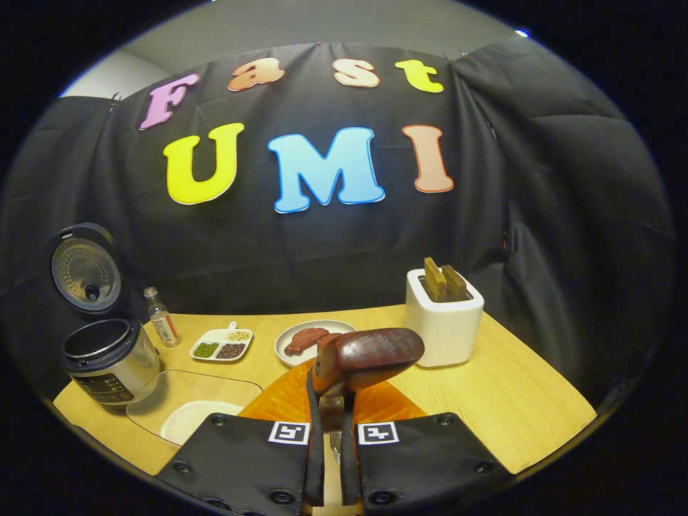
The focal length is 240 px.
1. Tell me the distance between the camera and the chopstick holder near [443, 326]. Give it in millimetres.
341
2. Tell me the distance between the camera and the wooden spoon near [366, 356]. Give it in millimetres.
68
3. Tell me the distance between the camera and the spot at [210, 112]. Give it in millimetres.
586
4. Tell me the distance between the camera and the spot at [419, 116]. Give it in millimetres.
679
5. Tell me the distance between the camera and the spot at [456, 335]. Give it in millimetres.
342
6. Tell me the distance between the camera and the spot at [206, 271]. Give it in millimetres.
704
